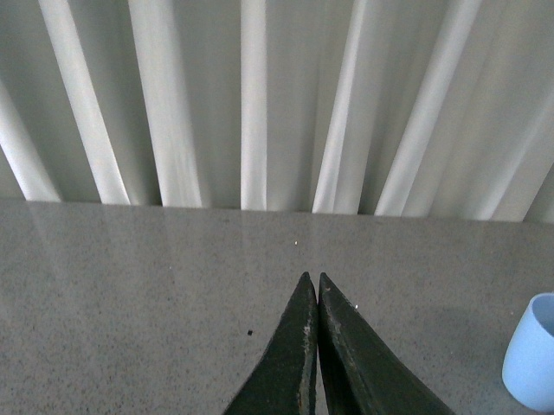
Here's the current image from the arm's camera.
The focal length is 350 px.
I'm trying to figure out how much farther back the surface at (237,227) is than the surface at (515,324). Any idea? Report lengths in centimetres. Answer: 17.1
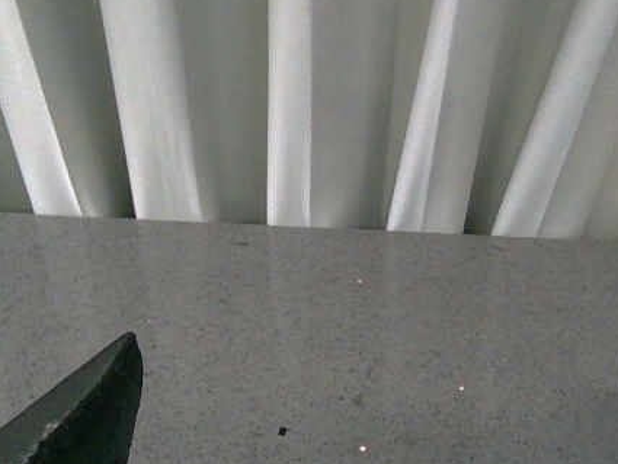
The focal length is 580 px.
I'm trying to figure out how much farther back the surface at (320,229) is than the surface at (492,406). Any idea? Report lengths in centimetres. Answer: 21.9
